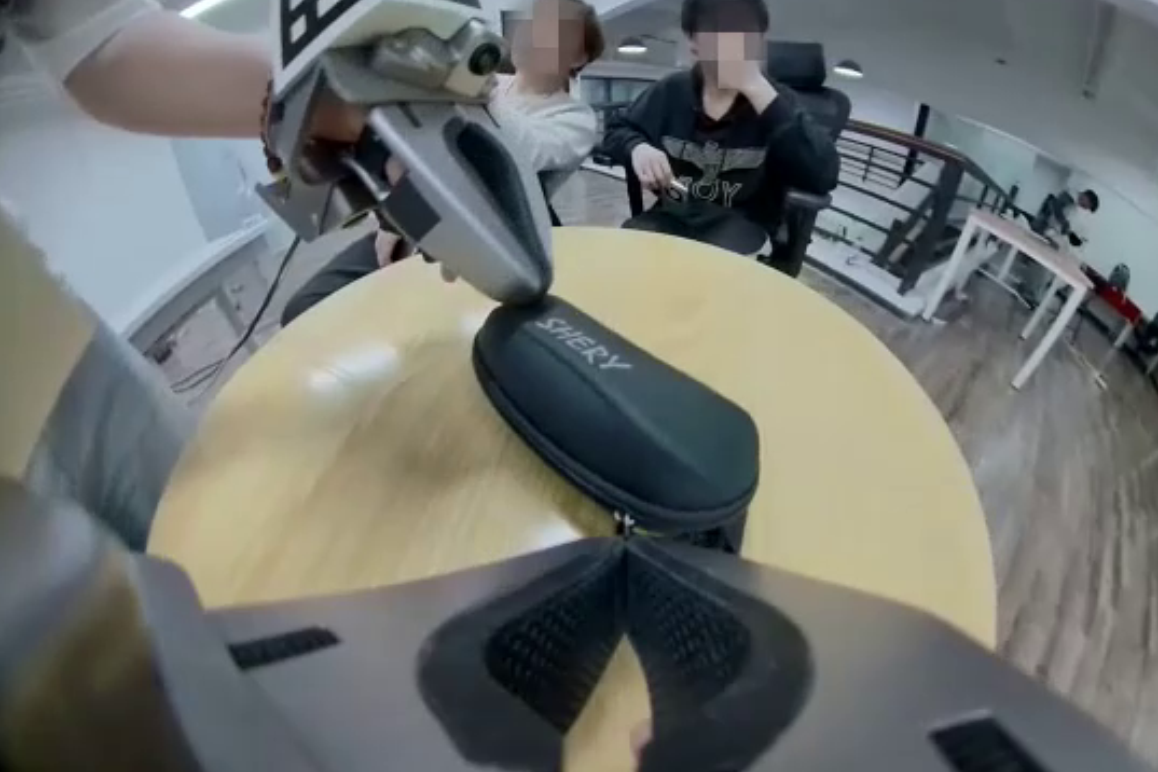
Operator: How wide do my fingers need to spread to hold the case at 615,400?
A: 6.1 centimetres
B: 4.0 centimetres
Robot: A
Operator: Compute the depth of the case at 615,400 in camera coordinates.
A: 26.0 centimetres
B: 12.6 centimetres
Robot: B
